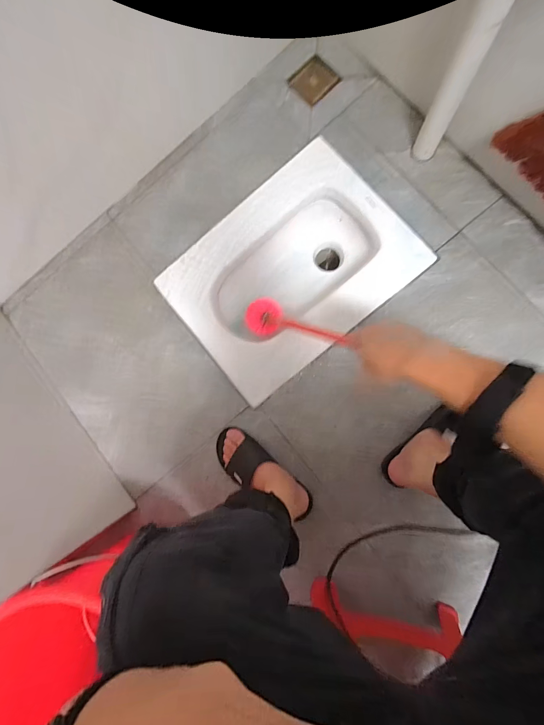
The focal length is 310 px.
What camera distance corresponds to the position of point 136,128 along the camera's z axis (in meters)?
0.713

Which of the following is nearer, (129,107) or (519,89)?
(519,89)

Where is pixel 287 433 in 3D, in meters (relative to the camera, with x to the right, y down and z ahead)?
(0.035, 0.160, 0.707)

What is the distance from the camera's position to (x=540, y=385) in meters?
0.247

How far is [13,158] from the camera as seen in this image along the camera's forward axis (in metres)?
0.607

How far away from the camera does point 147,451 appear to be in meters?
0.747

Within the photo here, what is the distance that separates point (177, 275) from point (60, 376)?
1.282 ft

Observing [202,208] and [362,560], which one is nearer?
[362,560]

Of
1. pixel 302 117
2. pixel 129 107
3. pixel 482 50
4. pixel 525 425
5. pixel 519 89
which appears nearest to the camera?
pixel 525 425

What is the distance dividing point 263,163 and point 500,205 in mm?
554

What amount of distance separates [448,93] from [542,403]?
25.06 inches

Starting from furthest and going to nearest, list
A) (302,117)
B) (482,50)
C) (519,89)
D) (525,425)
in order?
(302,117), (519,89), (482,50), (525,425)

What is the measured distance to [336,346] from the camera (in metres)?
0.713

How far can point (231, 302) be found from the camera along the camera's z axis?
2.718 feet

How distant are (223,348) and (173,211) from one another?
37.3 centimetres

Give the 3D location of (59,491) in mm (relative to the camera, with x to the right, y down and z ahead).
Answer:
(-394, 240, 580)

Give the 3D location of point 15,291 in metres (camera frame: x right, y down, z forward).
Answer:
(-0.662, -0.183, 0.808)

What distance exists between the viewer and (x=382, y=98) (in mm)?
708

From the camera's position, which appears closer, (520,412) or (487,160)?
(520,412)

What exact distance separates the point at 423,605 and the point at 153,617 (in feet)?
2.089

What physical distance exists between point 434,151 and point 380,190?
0.430ft

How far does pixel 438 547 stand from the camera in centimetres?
65.5

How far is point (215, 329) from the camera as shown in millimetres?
749
